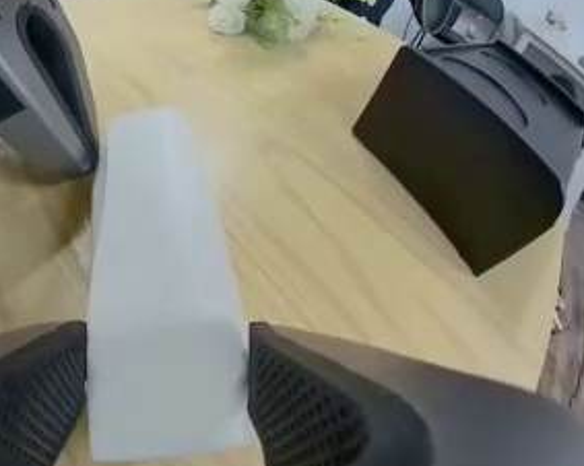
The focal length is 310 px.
In this picture, how far from the camera is the spot located at x=159, y=258? 12.8 centimetres.
Estimate the distance between the camera and pixel x=248, y=320. 15.7 centimetres.
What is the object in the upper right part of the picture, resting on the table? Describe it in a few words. A dark, box-like object with slots on top.
Say how far pixel x=246, y=221 is from the spot located at x=159, y=258. 6.8 centimetres.
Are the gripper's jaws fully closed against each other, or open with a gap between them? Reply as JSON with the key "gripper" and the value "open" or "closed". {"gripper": "open"}
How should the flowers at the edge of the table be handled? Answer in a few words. Gently, without crushing the petals.
